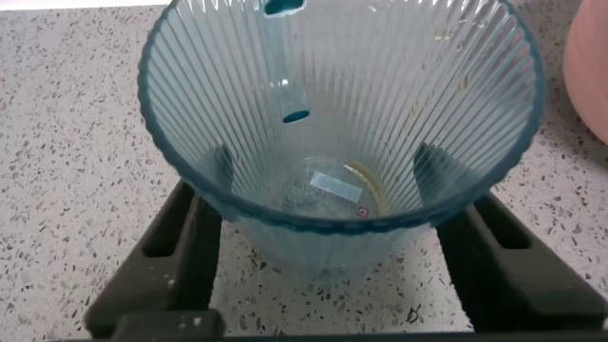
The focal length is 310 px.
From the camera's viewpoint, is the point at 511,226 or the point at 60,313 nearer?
the point at 511,226

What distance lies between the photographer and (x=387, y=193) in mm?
149

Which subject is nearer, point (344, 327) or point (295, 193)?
point (344, 327)

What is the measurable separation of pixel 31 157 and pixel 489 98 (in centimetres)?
24.6

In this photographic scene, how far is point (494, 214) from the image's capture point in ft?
0.279

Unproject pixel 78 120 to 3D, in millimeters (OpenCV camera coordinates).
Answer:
(-146, -33, 203)

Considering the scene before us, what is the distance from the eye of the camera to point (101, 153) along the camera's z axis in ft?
0.623

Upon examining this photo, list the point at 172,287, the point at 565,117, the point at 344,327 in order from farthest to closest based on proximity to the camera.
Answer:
the point at 565,117
the point at 344,327
the point at 172,287

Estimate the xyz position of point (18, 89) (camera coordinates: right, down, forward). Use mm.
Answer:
(-200, -57, 218)

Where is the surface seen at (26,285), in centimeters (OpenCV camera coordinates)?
(-13.9, 5.9, 15.6)

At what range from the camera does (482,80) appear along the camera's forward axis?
0.091 m

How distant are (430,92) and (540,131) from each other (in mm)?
117

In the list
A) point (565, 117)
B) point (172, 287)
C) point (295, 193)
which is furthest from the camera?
point (565, 117)

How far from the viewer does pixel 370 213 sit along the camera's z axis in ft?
0.502

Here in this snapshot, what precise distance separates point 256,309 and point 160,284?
0.089m

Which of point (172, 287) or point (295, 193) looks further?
point (295, 193)

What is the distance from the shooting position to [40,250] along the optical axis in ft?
0.538

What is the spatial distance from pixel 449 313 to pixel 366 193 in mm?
67

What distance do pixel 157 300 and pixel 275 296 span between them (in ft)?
0.301

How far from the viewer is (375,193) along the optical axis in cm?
15.7

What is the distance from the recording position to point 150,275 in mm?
70

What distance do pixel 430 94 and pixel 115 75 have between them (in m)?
0.213

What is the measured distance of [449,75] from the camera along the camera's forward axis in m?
0.104
